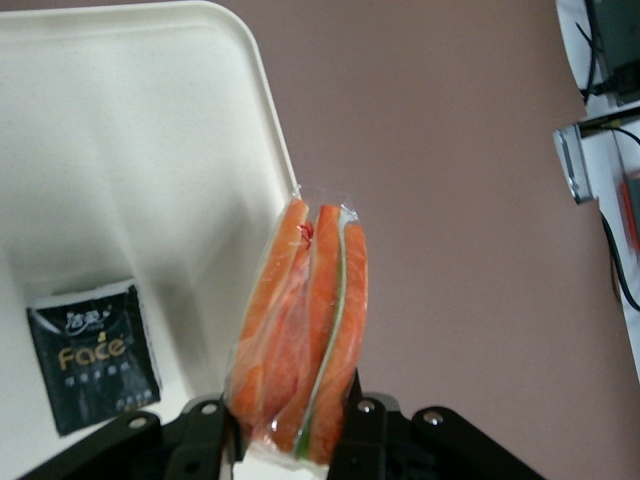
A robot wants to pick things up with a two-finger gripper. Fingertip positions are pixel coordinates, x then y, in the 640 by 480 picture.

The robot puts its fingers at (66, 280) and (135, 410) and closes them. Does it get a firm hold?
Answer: Yes

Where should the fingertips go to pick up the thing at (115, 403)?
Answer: [[25, 368], [170, 329]]

